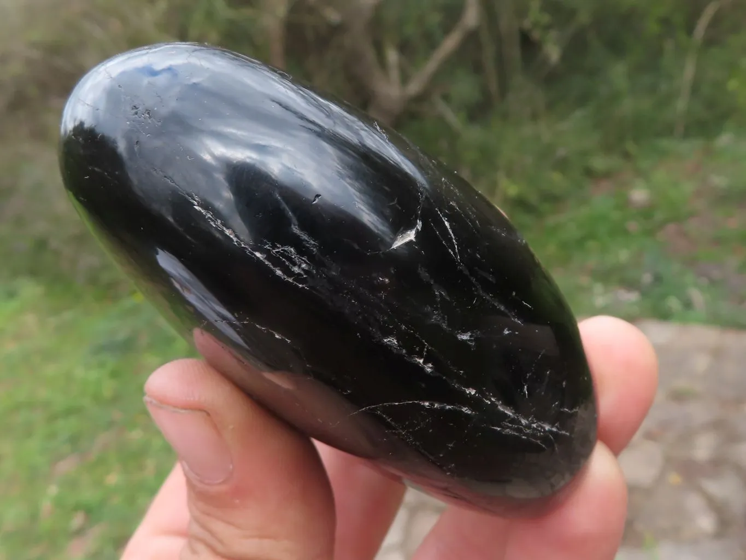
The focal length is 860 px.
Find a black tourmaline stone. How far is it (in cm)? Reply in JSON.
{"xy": [333, 271], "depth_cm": 11.6}
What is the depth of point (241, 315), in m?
0.118
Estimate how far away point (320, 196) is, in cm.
11.5
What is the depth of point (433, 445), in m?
0.127
